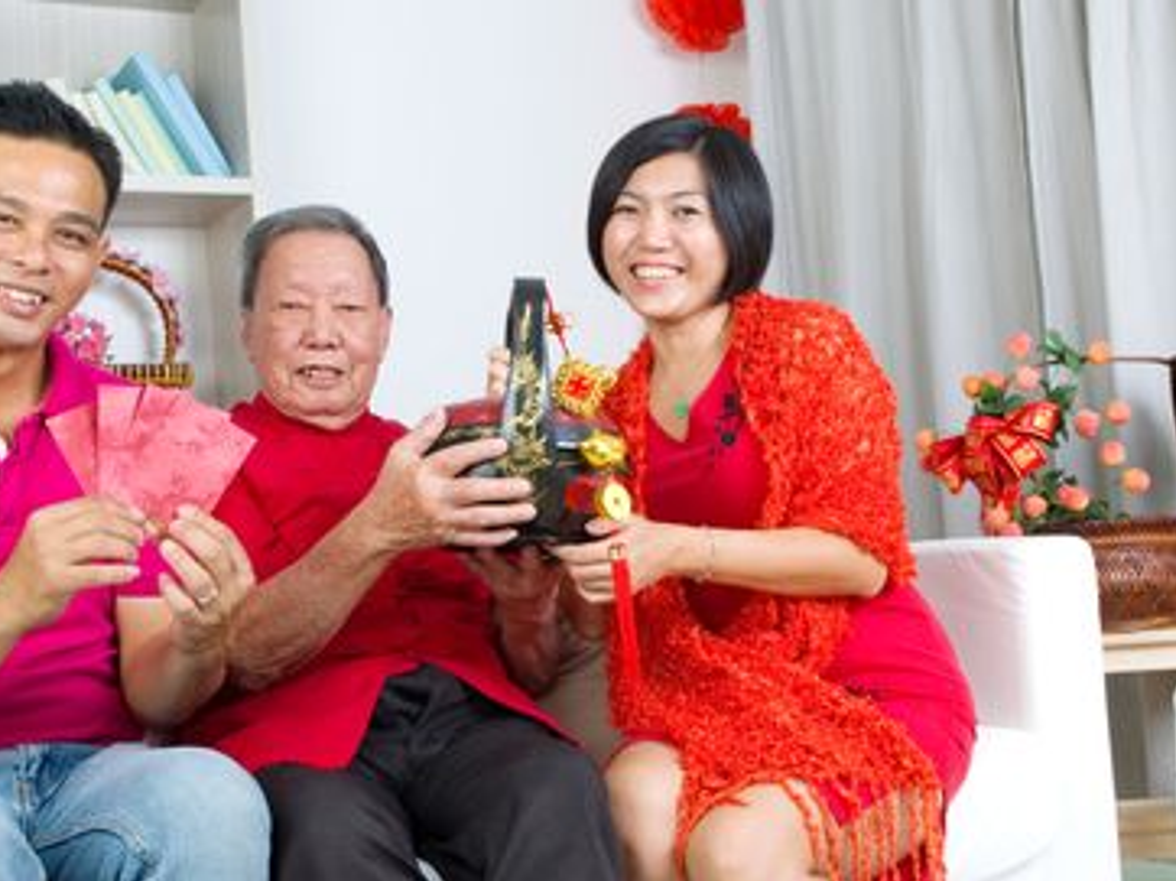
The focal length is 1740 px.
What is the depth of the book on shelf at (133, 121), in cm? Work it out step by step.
Edge pixels: (100, 78), (163, 175)
True size ≈ 19.8 cm
Size in pixels = sqrt((163 - 100)^2 + (175 - 78)^2) = 116 px
Distance = focal length * true size / size in pixels = 1740 * 19.8 / 116 = 297.0 cm
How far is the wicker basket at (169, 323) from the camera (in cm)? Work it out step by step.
Edge pixels: (134, 256), (142, 384)
True size ≈ 22.3 cm
Size in pixels = sqrt((142 - 134)^2 + (384 - 256)^2) = 128 px
Distance = focal length * true size / size in pixels = 1740 * 22.3 / 128 = 303.1 cm
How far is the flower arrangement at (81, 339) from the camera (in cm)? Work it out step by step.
Edge pixels: (58, 328), (110, 353)
True size ≈ 9.8 cm
Size in pixels = sqrt((110 - 58)^2 + (353 - 328)^2) = 58 px
Distance = focal length * true size / size in pixels = 1740 * 9.8 / 58 = 294.0 cm
